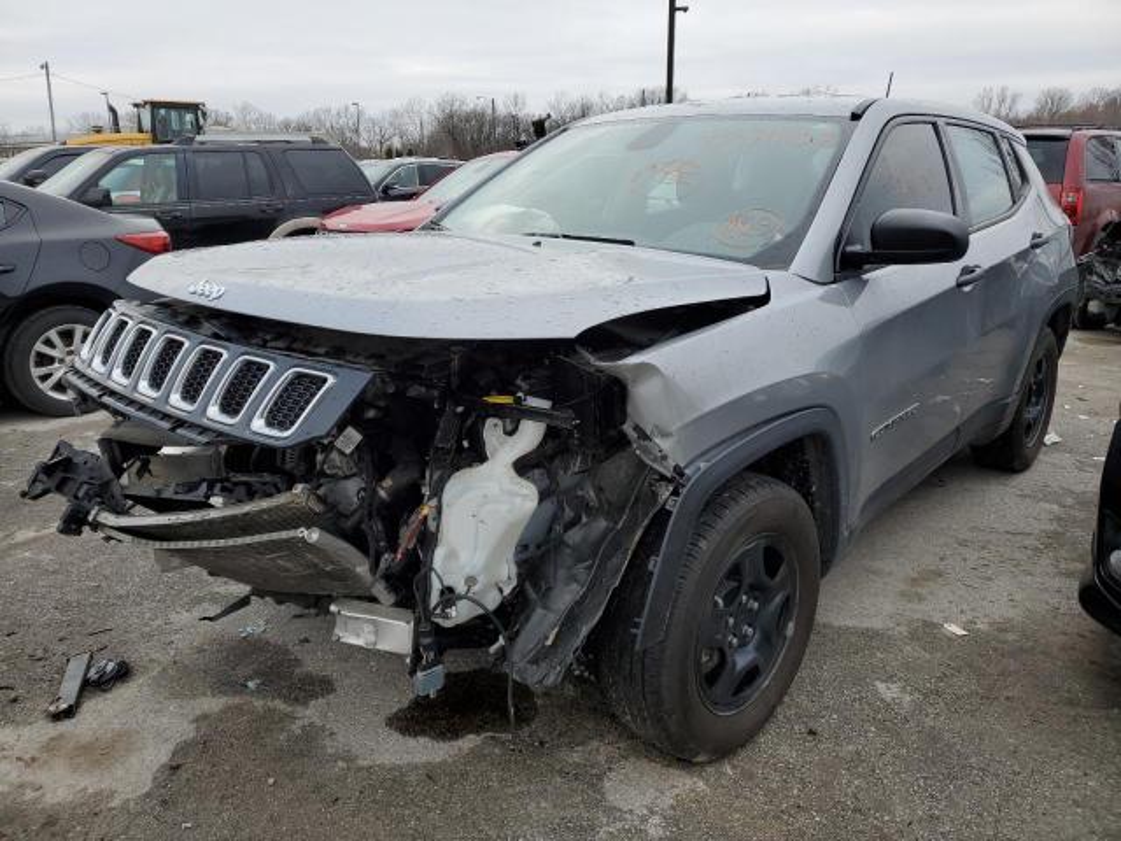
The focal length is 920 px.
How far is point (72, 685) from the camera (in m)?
2.947
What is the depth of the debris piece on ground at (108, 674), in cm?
304.3
